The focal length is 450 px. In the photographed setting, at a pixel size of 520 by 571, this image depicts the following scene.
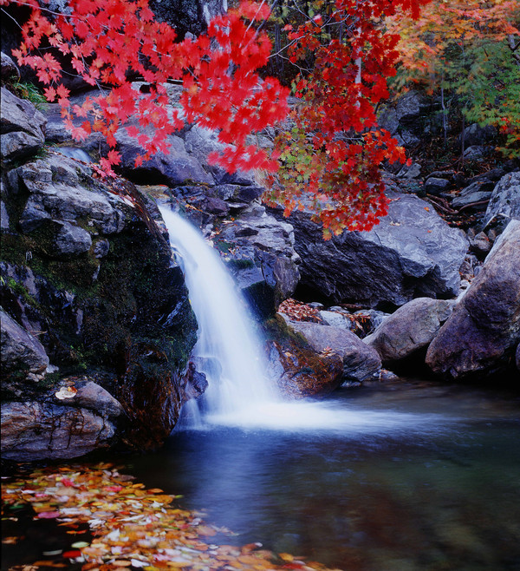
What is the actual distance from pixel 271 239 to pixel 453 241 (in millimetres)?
6582

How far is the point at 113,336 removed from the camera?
16.6 ft

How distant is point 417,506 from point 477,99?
54.1ft

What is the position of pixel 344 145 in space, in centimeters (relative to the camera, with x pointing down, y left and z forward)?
(-233, -141, 752)

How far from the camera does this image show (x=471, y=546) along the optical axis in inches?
124

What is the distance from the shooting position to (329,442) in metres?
5.67

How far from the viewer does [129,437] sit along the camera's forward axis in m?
4.83

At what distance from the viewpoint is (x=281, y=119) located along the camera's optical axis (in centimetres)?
601

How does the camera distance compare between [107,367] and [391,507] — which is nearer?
[391,507]

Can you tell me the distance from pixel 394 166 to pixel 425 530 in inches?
728

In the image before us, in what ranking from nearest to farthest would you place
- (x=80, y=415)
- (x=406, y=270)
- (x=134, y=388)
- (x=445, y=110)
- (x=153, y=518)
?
(x=153, y=518) < (x=80, y=415) < (x=134, y=388) < (x=406, y=270) < (x=445, y=110)

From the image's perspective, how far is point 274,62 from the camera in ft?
67.8

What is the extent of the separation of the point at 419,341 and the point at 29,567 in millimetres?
8683

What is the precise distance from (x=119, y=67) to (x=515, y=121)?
13.7m

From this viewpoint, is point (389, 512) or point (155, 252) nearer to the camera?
point (389, 512)

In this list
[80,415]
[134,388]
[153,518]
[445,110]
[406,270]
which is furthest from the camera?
[445,110]

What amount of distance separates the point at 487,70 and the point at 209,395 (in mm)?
15272

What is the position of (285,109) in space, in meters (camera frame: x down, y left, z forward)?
(-2.08, -0.30, 5.36)

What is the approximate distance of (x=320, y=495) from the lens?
4.04 metres

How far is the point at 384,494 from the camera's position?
4059mm

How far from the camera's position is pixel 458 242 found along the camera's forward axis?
1354 centimetres

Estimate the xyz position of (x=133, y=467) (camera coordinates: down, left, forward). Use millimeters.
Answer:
(1793, 1254, 4465)

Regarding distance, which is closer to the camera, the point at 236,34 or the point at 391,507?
the point at 391,507
